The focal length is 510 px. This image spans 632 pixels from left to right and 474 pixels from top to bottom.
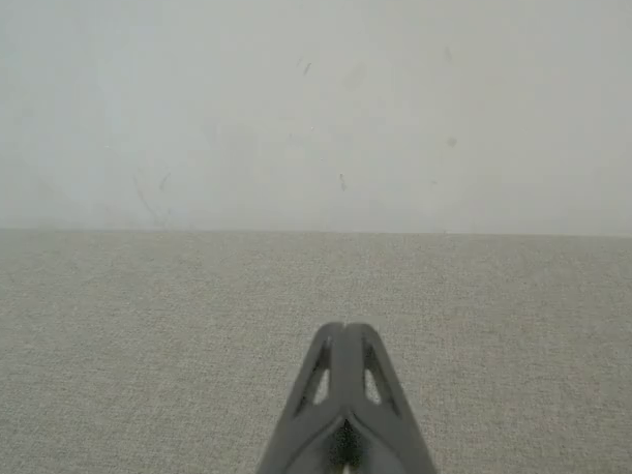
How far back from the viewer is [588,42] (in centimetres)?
48.1

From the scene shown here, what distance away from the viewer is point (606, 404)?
0.248 m

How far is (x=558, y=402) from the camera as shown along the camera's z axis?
0.827 feet

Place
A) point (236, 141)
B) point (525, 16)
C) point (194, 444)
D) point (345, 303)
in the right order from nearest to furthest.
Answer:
point (194, 444) < point (345, 303) < point (525, 16) < point (236, 141)

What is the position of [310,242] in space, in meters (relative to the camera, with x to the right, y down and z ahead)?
(-0.004, 0.005, 0.451)

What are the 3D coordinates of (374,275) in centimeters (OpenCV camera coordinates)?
(4.5, 3.0, 38.7)

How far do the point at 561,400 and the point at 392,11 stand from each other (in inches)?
15.78

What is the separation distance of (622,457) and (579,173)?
40.0 cm

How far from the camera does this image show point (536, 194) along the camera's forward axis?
1.870 feet

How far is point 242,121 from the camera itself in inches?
23.78

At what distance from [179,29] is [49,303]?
328mm

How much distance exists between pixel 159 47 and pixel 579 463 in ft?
1.825

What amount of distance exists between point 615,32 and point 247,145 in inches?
15.75

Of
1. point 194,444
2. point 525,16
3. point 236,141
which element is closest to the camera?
point 194,444

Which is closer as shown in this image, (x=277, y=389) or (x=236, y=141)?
(x=277, y=389)

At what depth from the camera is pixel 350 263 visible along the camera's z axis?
1.335 feet

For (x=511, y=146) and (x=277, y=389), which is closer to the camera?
(x=277, y=389)

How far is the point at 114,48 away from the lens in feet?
1.935

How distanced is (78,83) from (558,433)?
61.4 centimetres

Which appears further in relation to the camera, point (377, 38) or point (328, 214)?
point (328, 214)

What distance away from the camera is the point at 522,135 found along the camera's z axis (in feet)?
1.780

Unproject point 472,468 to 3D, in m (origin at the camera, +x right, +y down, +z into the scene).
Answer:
(0.072, 0.106, 0.224)

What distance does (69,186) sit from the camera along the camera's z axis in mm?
690
